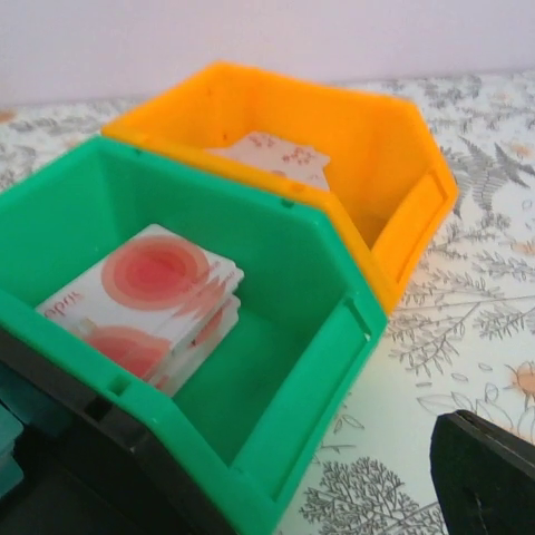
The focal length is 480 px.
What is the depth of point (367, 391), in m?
0.23
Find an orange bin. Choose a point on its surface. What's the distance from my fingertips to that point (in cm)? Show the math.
Where the fingertips would meet: pixel (207, 440), depth ≈ 9.5 cm
Orange bin: pixel (368, 138), depth ≈ 30.1 cm
Ahead = object depth − fingertip depth = 30.1 − 9.5 = 20.6 cm
Right of the fingertips ≈ 10.5 cm
Down from the fingertips ≈ -11.4 cm
Total distance = √(ahead² + right² + down²) = √(20.6² + 10.5² + (-11.4)²) = 25.8 cm
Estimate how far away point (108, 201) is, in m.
0.28
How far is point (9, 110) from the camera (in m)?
0.48
